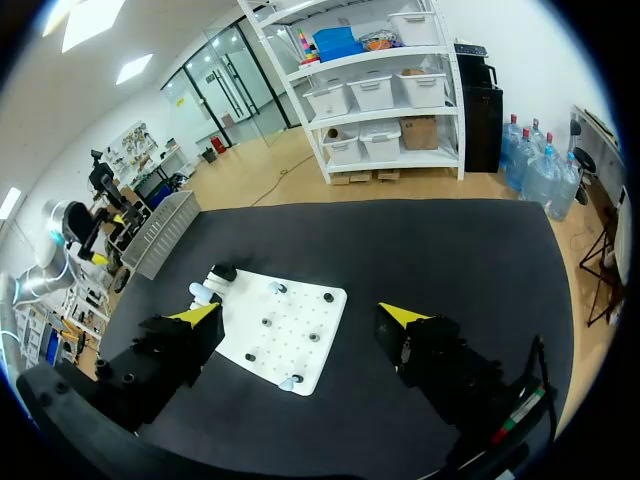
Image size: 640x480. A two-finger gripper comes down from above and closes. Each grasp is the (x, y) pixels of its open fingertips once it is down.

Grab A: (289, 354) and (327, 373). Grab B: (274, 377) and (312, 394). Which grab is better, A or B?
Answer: B

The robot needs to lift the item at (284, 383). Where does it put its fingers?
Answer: [[283, 375], [306, 390]]

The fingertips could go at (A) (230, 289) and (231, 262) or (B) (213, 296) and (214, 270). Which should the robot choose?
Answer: A

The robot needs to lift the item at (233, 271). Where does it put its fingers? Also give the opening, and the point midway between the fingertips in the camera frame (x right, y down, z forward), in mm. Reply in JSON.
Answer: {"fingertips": [[221, 287], [235, 264]], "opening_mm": 56, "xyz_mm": [-154, 85, 392]}

